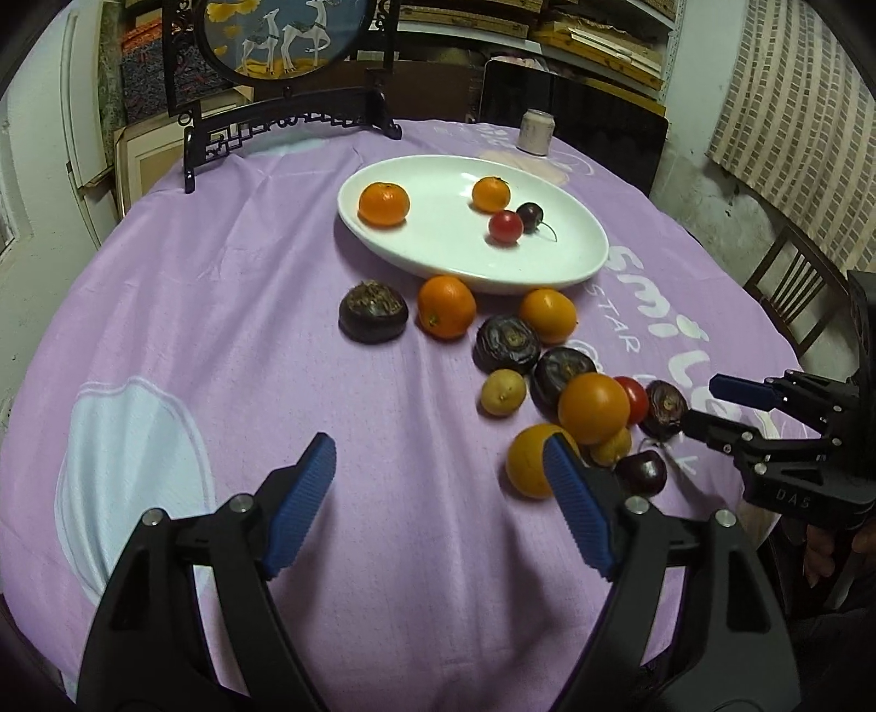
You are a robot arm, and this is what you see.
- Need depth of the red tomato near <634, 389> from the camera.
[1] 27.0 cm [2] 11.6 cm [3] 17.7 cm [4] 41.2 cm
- 3
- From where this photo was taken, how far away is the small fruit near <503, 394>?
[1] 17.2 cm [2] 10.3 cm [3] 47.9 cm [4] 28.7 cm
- 1
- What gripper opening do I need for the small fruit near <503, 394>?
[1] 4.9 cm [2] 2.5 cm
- 2
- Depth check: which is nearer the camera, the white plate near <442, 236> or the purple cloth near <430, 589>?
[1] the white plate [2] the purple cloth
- 2
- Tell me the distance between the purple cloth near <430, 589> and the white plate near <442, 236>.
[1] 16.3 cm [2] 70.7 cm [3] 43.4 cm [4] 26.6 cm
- 4
